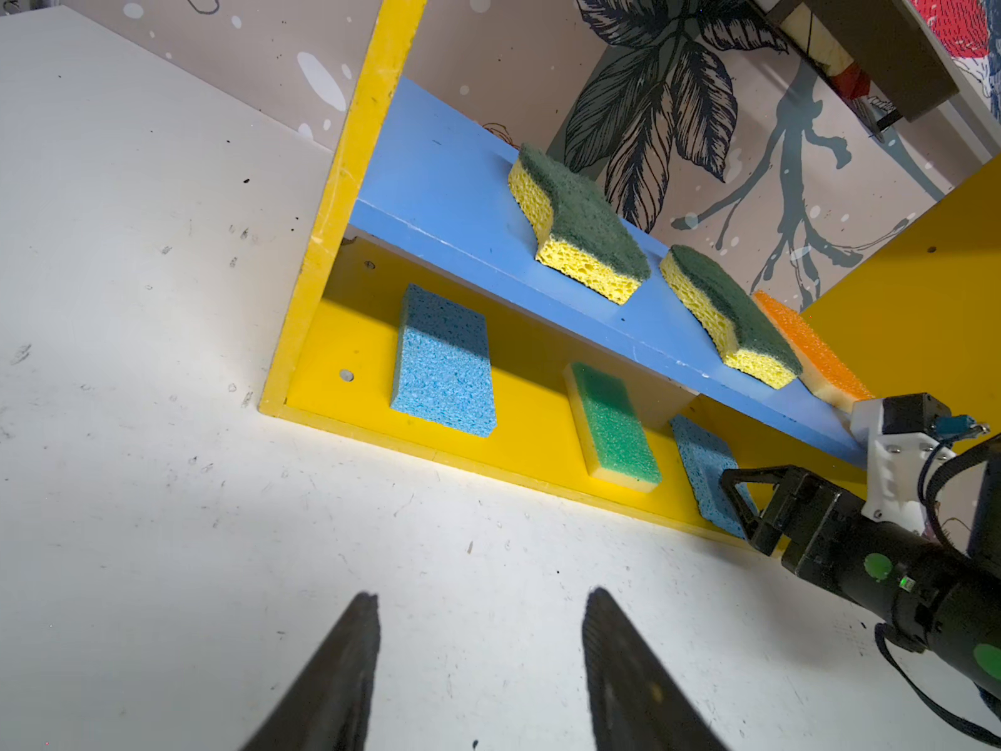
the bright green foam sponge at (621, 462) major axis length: 4.6 in.
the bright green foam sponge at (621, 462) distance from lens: 13.7 in.
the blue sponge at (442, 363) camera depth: 12.5 in.
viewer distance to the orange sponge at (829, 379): 13.3 in.
